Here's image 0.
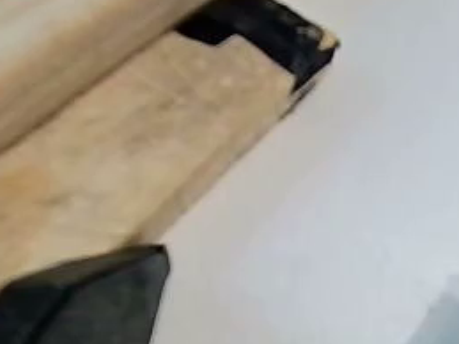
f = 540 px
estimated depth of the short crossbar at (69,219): 0.113 meters.
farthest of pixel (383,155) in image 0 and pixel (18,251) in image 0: Pixel (383,155) in image 0.
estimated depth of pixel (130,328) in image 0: 0.085 meters.
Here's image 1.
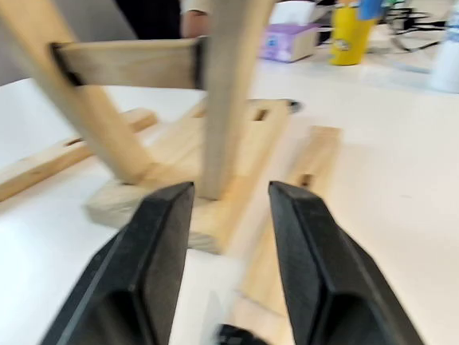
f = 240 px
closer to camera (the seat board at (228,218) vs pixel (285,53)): The seat board at (228,218).
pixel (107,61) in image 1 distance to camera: 0.138 meters.
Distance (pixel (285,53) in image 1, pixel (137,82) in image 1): 0.509 meters.
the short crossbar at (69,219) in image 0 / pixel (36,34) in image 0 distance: 0.039 meters.
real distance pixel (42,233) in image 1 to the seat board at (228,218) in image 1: 0.170 meters.
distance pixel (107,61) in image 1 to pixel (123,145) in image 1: 0.077 meters.
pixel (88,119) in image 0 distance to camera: 0.128 meters.
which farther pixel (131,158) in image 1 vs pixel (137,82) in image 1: Pixel (131,158) in image 1.
